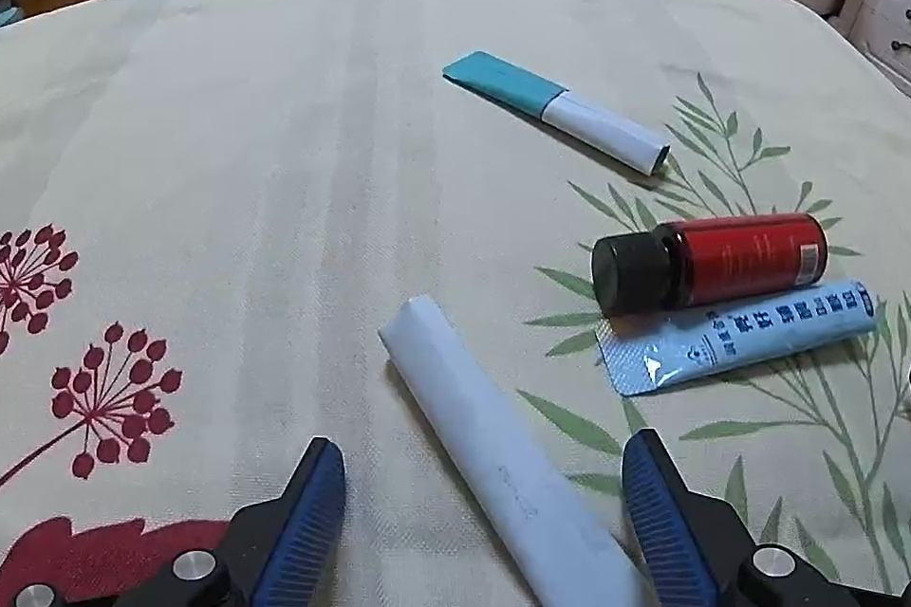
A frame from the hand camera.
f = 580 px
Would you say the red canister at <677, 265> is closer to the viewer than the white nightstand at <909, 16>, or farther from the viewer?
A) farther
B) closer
B
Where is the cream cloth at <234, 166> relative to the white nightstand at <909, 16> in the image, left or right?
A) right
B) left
B
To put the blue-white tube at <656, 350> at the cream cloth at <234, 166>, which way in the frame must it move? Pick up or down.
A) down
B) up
B
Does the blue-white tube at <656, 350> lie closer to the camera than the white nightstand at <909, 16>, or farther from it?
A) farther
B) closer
B
